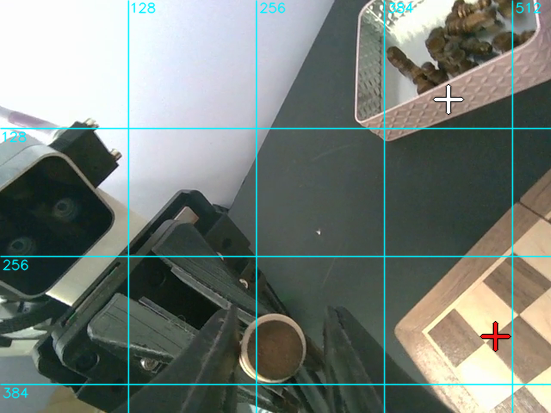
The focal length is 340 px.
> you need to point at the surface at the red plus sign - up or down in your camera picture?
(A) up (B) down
(B) down
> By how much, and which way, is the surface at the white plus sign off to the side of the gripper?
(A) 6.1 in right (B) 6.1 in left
(A) 6.1 in right
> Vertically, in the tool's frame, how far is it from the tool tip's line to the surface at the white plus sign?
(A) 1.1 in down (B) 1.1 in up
(B) 1.1 in up
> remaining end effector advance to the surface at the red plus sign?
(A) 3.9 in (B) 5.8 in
(A) 3.9 in
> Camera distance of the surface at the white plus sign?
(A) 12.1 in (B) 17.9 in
(A) 12.1 in
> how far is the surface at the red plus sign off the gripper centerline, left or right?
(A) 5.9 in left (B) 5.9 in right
(B) 5.9 in right
